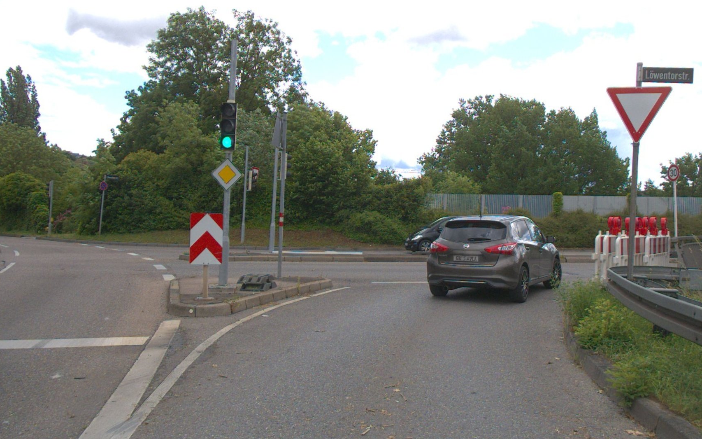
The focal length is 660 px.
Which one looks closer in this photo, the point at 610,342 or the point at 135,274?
the point at 610,342

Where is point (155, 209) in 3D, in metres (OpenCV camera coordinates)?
(-9.61, -0.45, 32.79)

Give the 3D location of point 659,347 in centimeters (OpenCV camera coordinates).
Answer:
(311, 122, 668)

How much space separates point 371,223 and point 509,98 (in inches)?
1788

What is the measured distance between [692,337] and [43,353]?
6.42 metres

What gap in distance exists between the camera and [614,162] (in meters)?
54.1

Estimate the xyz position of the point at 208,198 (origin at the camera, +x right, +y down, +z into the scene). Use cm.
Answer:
(-698, -98, 3269)

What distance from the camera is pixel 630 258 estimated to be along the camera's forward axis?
1071 centimetres

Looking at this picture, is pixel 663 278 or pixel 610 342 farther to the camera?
pixel 663 278

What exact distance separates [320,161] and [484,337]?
23673 millimetres

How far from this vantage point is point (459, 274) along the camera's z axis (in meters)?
11.6

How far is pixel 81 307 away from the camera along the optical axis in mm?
10536

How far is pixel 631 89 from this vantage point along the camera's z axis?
872 cm

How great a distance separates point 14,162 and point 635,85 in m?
60.2

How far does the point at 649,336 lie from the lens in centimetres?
699

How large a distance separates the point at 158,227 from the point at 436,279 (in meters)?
23.5

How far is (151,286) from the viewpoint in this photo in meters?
13.3

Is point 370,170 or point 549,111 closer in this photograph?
point 370,170

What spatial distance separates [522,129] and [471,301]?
4417cm

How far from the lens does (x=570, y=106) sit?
64.1m

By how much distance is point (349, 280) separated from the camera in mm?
15165

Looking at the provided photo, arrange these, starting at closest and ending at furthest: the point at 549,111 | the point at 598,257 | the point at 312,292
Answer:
the point at 598,257 → the point at 312,292 → the point at 549,111

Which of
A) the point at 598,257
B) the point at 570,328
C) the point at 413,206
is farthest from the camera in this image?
the point at 413,206
